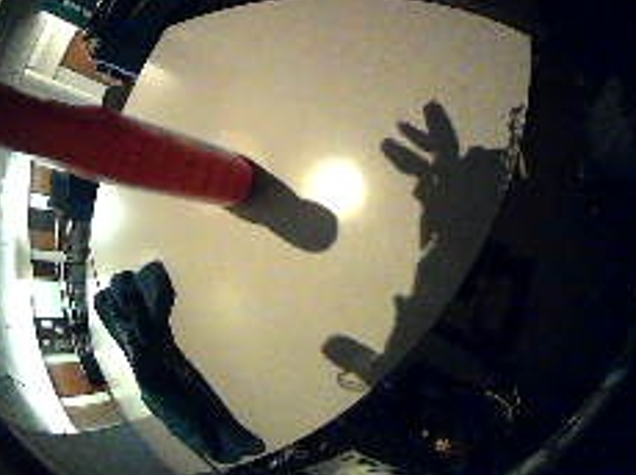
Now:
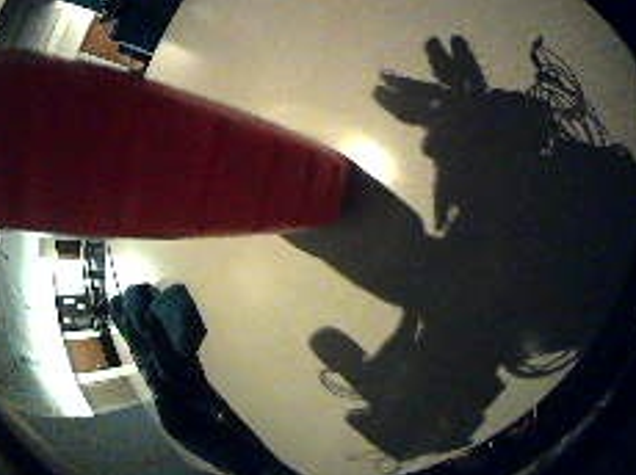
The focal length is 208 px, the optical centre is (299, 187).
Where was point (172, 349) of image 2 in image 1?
[149, 315]
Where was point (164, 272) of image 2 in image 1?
[145, 257]
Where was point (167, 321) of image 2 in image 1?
[145, 291]
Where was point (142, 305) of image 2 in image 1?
[126, 287]
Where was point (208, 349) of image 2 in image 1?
[177, 312]
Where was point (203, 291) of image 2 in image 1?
[174, 262]
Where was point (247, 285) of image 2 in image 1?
[203, 248]
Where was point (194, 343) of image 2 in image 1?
[167, 309]
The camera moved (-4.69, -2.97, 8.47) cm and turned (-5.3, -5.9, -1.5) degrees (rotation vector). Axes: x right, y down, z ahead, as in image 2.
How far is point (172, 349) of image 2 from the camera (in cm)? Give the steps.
In image 1: (149, 315)
Lens distortion: too large to triangulate
Depth by eye ≈ 17.1 cm
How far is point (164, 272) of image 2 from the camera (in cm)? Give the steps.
In image 1: (145, 257)
Lens distortion: too large to triangulate
Depth by eye ≈ 23.3 cm
